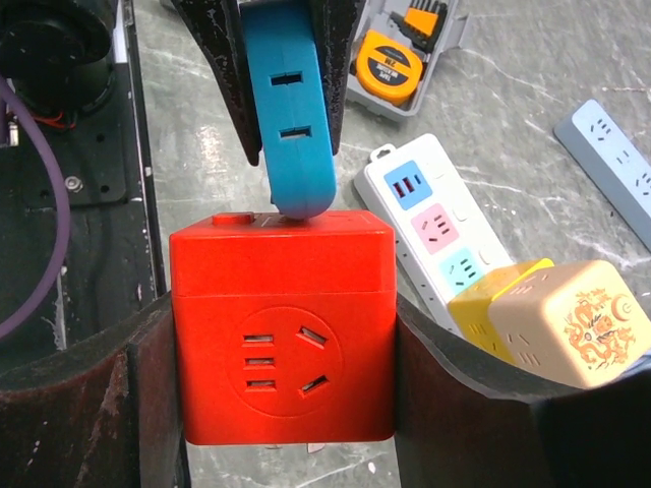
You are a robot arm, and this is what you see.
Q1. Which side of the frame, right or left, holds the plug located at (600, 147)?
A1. right

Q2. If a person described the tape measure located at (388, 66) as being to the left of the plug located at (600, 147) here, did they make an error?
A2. no

